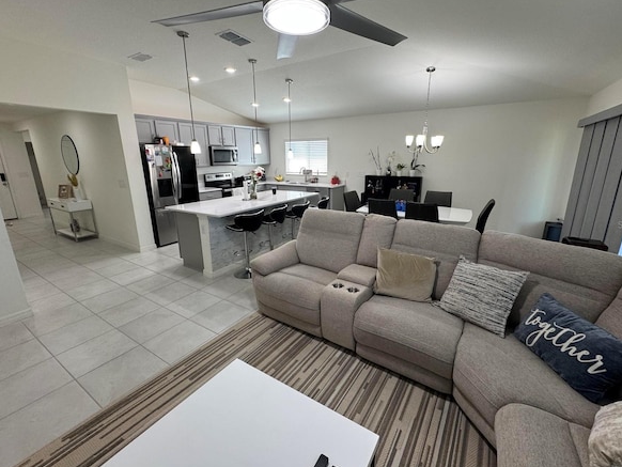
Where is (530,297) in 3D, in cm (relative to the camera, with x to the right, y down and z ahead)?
(153, 44, 180)

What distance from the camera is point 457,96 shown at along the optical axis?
4456 mm

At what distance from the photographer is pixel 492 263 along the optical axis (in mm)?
2021

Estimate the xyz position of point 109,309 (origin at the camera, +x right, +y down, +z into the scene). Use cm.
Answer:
(-220, 82, 296)

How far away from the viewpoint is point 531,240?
6.28 ft

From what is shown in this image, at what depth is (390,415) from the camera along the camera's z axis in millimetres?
1734

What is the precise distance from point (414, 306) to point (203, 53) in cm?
402

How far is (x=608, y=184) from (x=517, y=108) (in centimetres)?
257

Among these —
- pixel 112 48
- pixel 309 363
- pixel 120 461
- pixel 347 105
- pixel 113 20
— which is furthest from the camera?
pixel 347 105

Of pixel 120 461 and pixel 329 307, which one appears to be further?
pixel 329 307

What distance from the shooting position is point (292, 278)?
254 cm

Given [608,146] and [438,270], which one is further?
[608,146]

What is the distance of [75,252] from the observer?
4695 mm

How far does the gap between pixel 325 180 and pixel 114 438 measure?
6.12m

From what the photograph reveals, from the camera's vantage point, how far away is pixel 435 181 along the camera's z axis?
213 inches

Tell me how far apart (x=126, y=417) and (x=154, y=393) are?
7.4 inches

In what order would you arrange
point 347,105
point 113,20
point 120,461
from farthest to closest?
point 347,105, point 113,20, point 120,461

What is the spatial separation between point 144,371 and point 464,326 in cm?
244

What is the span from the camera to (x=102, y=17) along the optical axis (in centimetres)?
259

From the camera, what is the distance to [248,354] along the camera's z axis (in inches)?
89.4

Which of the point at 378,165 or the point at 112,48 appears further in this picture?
the point at 378,165

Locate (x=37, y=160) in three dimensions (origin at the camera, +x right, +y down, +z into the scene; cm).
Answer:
(-624, -168, 610)

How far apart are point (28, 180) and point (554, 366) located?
10.7m
